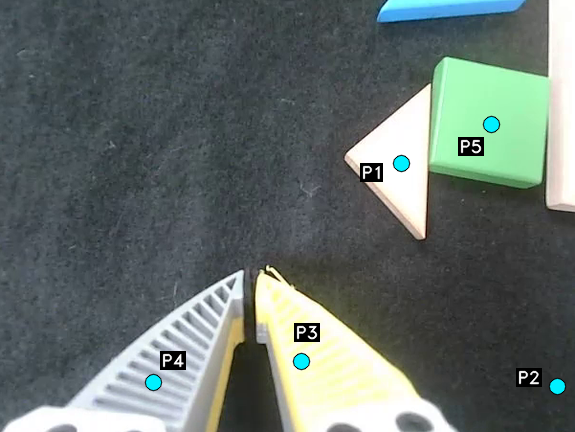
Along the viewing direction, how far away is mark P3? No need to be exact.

4 in

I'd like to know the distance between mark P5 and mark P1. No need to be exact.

1 in

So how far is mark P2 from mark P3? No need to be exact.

4 in

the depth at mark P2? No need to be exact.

5 in

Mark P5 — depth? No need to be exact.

5 in

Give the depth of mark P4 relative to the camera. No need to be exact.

3 in

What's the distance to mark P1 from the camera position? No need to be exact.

6 in

